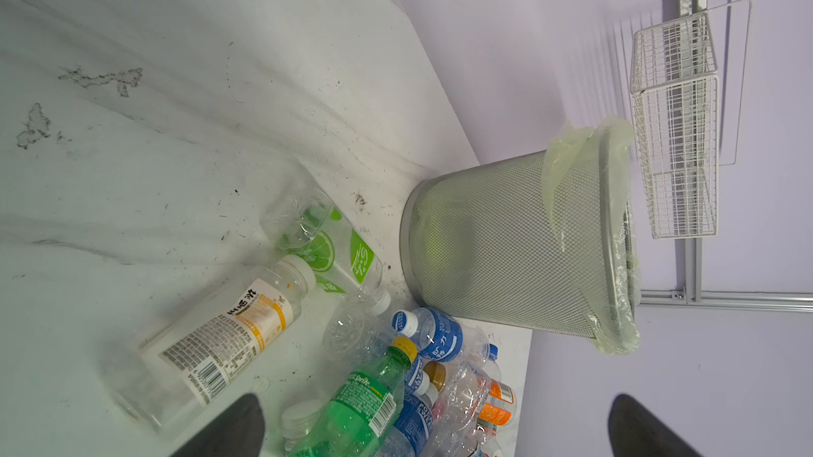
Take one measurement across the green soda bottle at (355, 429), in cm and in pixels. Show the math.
Real size ≈ 5.7 cm
Edge pixels: (323, 411), (380, 443)
Size in the image = √((380 - 323)² + (443 - 411)²) = 65 px
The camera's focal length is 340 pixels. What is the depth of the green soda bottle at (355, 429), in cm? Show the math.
Depth = focal length · real size / size in the image = 340 · 5.7 / 65 = 29.8 cm
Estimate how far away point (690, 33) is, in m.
0.47
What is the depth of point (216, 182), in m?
0.30
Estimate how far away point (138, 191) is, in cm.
25.7
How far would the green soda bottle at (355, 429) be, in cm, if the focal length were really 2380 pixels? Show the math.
Depth = focal length · real size / size in the image = 2380 · 5.7 / 65 = 208.7 cm
